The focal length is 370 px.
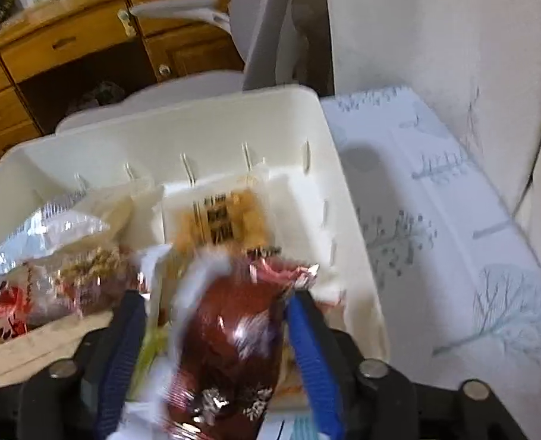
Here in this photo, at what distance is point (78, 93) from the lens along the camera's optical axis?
141.0 centimetres

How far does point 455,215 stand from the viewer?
297 millimetres

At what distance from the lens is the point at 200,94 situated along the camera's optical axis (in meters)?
0.821

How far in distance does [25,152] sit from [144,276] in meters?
0.210

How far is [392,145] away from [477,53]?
0.435 feet

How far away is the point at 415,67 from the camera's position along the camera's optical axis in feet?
1.314

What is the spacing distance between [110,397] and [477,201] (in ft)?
1.088

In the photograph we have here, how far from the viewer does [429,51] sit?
0.358 meters

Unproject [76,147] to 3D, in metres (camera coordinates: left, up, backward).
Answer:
(0.186, 0.070, -0.312)

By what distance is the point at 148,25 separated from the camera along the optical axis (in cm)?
93.6

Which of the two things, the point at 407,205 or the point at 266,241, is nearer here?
the point at 266,241

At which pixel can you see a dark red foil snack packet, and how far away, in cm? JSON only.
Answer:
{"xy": [225, 365], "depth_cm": 10.7}

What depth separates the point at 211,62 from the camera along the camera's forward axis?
1071 mm

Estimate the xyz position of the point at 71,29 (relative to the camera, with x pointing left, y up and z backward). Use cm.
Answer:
(59.2, 58.7, -87.8)

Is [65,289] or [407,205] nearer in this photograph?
[65,289]

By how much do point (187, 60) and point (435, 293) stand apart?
3.427 feet

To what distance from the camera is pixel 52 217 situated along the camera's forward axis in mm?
233
